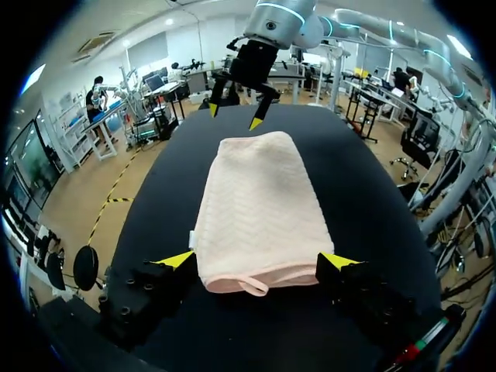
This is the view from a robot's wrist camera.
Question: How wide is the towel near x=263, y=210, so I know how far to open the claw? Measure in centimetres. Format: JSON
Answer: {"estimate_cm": 21.6}

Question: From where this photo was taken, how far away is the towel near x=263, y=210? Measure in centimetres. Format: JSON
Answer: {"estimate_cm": 27.2}

